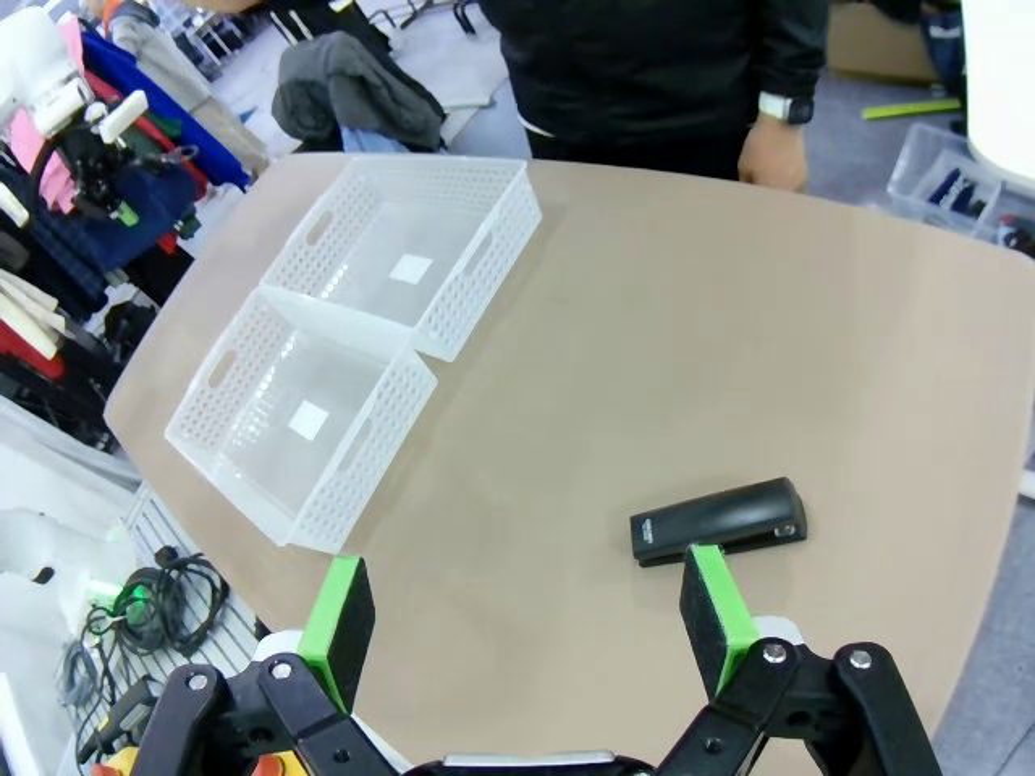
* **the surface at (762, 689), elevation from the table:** 30.7 centimetres.
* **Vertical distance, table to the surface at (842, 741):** 29.5 centimetres.
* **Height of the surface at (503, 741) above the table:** 0.0 centimetres.
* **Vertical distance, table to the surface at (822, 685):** 29.7 centimetres.
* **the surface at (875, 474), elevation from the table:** 0.0 centimetres.
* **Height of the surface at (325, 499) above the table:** 5.9 centimetres.
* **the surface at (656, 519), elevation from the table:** 3.7 centimetres.
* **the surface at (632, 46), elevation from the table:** 9.4 centimetres.
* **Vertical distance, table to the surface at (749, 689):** 30.8 centimetres.
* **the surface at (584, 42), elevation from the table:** 11.0 centimetres.
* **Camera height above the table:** 41.0 centimetres.
